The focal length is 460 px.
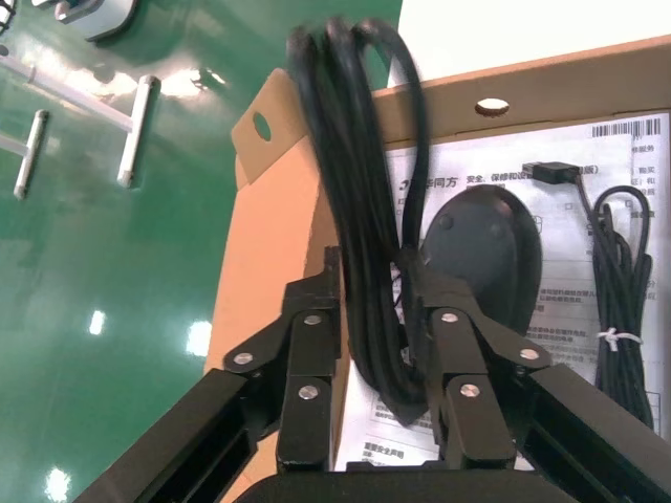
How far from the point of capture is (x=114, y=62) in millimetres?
1954

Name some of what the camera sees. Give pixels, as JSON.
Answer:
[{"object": "box", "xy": [263, 241]}, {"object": "white sheet", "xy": [567, 210]}, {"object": "power cord", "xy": [365, 199]}, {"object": "barcode", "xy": [627, 129]}]

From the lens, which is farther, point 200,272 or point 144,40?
point 144,40

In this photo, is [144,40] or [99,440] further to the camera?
[144,40]

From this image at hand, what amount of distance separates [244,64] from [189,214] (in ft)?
1.78

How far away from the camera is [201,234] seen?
1456 mm

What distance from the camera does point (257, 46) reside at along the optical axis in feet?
5.07

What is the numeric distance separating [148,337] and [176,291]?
0.583 feet

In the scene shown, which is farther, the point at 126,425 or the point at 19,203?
the point at 19,203

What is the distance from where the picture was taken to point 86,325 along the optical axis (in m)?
1.62

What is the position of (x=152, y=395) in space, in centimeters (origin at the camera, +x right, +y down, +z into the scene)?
(-55.9, 44.2, 139.1)

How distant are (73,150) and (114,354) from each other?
3.203 feet

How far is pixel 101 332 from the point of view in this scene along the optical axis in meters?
1.58

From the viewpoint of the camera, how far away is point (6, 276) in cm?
199.4

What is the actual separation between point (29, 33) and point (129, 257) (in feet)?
5.60

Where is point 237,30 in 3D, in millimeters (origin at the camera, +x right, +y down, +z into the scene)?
(-345, -779, 1617)

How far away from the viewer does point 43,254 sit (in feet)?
6.16

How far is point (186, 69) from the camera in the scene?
1700 millimetres
